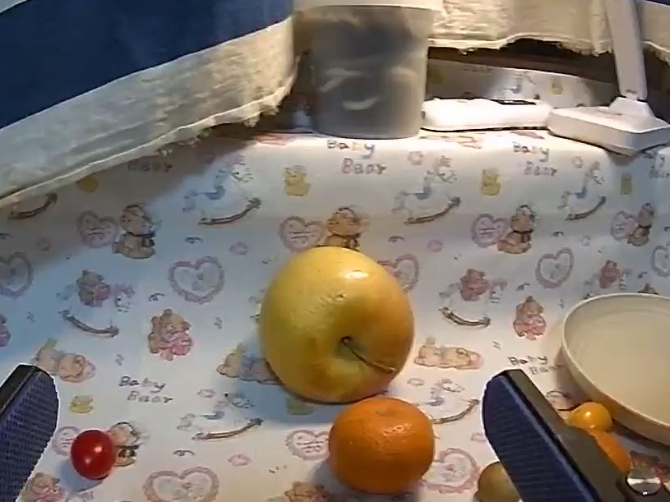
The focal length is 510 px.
Question: After a pan to centre the bear-print cloth seen at 129,282 that stops halfway, on which side of centre does the bear-print cloth seen at 129,282 remain, left or right?
a) left
b) right
Answer: a)

Question: If something struck the bear-print cloth seen at 129,282 on its right as seen in the photo, would the bear-print cloth seen at 129,282 move toward the edge or the middle of the frame?
a) the middle
b) the edge
Answer: b)

